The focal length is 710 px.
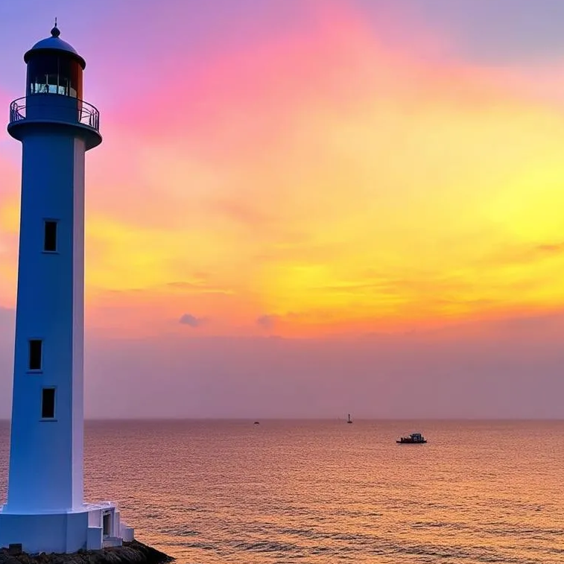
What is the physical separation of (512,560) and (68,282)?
81.1 ft

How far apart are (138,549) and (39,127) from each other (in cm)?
1854

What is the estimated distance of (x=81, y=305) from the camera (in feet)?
100

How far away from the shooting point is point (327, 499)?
2264 inches

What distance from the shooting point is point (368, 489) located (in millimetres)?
65840

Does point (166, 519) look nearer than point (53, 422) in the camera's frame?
No

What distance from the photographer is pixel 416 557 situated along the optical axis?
3502 centimetres

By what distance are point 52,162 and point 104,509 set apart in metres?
14.8

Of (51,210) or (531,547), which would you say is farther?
(531,547)

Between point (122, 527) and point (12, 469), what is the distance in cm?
593

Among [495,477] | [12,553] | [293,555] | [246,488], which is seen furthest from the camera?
[495,477]

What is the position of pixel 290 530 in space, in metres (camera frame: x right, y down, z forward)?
(0.47, 14.70, 42.01)

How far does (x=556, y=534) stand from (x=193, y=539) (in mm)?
21330

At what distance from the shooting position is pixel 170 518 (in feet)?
152

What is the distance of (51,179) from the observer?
1181 inches

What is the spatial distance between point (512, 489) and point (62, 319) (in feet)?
170

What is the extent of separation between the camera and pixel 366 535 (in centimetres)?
4103

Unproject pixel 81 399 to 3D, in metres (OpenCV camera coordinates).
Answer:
(-8.54, 5.01, 29.90)

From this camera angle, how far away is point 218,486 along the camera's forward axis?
223ft

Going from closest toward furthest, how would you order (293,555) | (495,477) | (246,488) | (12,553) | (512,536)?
(12,553) < (293,555) < (512,536) < (246,488) < (495,477)

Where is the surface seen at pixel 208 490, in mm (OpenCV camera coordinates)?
(-6651, 18758, 63625)

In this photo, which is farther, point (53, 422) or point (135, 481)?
point (135, 481)

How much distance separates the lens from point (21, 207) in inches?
1184
